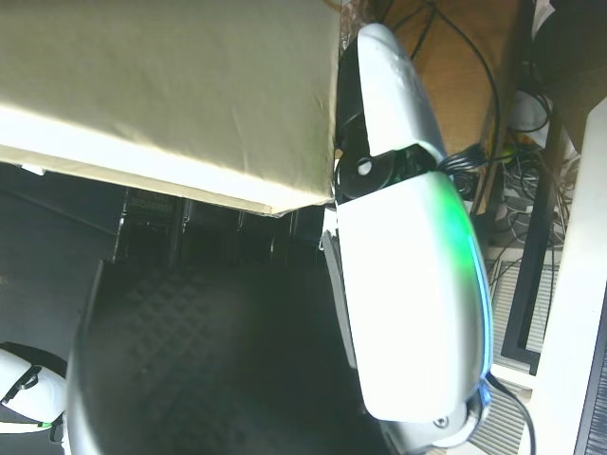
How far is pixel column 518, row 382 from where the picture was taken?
roughly 64.5 centimetres
